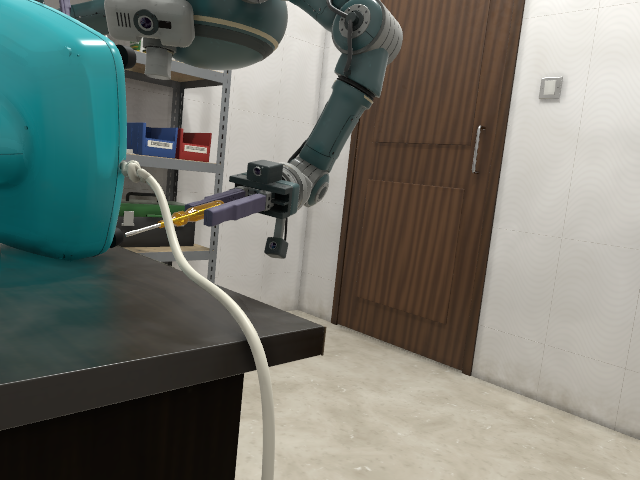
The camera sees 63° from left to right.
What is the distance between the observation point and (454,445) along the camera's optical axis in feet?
5.694

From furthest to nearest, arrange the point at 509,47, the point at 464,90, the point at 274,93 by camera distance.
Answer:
the point at 274,93 → the point at 464,90 → the point at 509,47

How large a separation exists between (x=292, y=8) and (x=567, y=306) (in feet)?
6.803

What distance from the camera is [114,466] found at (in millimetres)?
263

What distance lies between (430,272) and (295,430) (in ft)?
3.726

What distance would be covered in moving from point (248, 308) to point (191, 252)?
6.337ft

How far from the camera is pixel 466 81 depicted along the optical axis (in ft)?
7.877

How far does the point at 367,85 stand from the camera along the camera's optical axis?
2.279 feet

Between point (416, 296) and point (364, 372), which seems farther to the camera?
point (416, 296)

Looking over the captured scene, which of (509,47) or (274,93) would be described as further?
(274,93)

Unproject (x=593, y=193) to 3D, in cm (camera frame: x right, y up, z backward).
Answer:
(106.3, 18.1, -202.8)

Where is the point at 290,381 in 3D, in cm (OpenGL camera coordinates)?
(-12.0, -57.7, -212.7)

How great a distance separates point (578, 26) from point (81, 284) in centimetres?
225.9

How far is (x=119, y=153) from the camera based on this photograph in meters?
0.389

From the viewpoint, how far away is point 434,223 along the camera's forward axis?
2.531 meters

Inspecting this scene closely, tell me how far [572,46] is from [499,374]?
140.3 cm

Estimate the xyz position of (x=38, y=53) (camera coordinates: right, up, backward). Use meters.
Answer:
(-0.185, 0.123, -0.343)

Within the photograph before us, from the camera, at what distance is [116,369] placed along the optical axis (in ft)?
0.717

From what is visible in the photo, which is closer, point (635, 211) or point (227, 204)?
point (227, 204)

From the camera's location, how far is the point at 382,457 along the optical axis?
161.2 cm

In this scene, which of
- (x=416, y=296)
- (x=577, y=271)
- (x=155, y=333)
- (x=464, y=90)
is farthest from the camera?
(x=416, y=296)

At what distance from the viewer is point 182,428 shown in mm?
288

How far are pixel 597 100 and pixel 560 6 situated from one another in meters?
0.428
